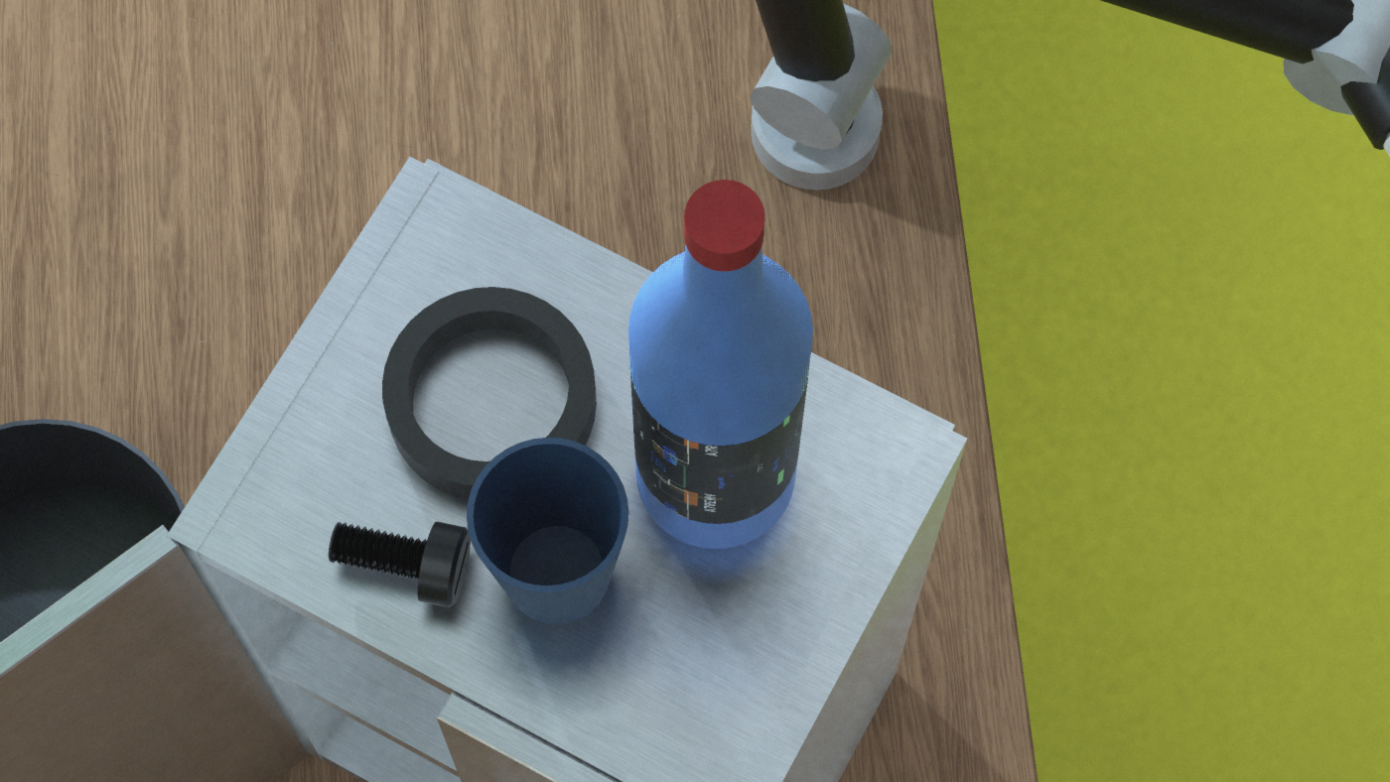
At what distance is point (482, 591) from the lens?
1.245 m

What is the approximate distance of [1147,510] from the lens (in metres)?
2.640

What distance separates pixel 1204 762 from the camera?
2552mm

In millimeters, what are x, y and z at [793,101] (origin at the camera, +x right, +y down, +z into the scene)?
(64, -187, 1720)

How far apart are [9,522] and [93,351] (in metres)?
0.129

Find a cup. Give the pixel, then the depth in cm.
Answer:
[549, 526], 125.2 cm

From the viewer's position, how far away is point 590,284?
4.262 ft

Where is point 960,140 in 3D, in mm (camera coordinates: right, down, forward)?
(278, -262, 2779)

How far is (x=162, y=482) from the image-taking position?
1644mm

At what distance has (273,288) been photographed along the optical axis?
1.795m

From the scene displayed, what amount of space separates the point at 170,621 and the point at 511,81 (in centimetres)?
63.4

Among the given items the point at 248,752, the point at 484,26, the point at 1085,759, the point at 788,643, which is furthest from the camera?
the point at 1085,759

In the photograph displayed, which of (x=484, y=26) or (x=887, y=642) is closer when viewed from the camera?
(x=887, y=642)

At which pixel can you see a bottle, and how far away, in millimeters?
(719, 376), 1061 millimeters

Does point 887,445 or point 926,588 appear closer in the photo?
point 887,445

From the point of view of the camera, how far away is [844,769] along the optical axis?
1.681 meters

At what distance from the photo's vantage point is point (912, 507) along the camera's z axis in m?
1.260

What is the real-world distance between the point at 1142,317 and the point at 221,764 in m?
1.388

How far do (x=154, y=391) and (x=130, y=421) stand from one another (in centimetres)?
2.5
